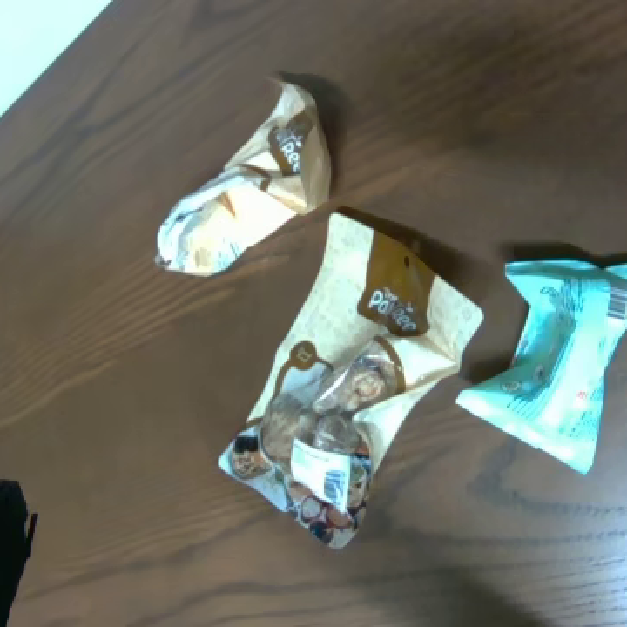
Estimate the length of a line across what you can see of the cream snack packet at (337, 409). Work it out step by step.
Actual size ≈ 20.5 cm
Opposite edges: (288, 512), (412, 255)
Size in the image = √((412 − 288)² + (512 − 255)²) = 285 px
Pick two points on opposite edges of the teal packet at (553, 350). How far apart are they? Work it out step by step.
Actual size ≈ 11.3 cm
Opposite edges: (521, 440), (586, 261)
Size in the image = √((586 − 521)² + (440 − 261)²) = 190 px
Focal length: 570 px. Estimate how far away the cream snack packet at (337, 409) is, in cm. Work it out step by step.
Distance from the camera = focal length × actual size / size in the image = 570 × 20.5 / 285 = 41.0 cm
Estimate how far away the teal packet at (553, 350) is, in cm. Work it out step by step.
Distance from the camera = focal length × actual size / size in the image = 570 × 11.3 / 190 = 33.9 cm
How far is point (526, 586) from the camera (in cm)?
36.7
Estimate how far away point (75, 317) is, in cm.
59.7
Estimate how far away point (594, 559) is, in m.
0.348
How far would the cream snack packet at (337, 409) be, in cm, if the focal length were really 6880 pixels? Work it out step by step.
Distance from the camera = focal length × actual size / size in the image = 6880 × 20.5 / 285 = 494.9 cm
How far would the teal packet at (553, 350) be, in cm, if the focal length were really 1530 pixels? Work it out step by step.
Distance from the camera = focal length × actual size / size in the image = 1530 × 11.3 / 190 = 91.0 cm
